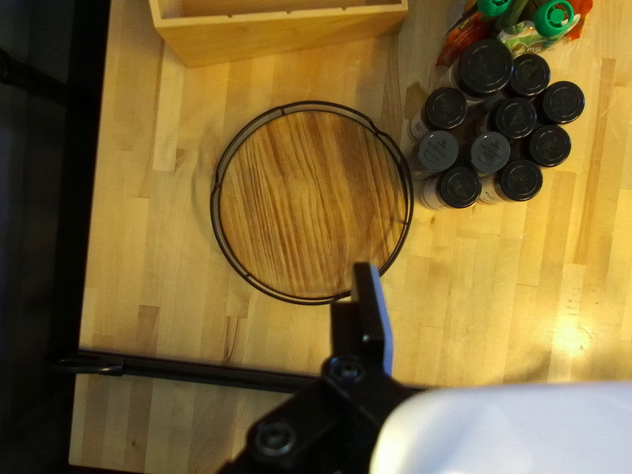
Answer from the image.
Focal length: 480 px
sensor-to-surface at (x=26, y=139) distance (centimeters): 70
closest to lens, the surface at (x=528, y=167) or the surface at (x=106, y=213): surface at (x=528, y=167)
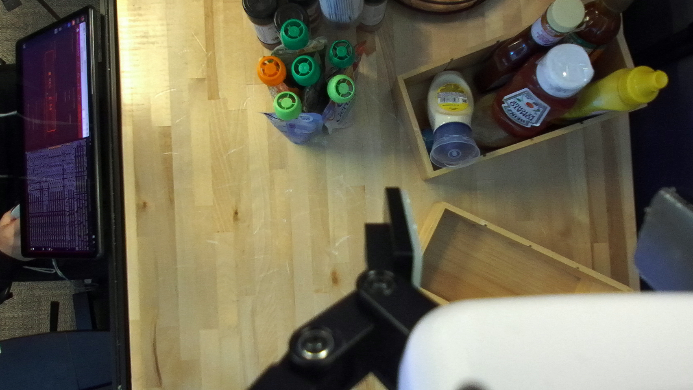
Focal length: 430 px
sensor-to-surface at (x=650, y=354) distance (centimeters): 7
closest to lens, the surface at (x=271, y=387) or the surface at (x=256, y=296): surface at (x=271, y=387)
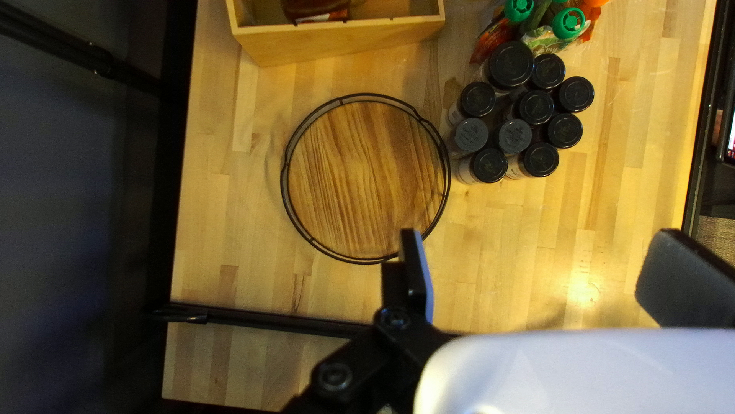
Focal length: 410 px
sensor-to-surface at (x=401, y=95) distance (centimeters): 60
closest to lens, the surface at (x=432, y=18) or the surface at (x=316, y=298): surface at (x=432, y=18)
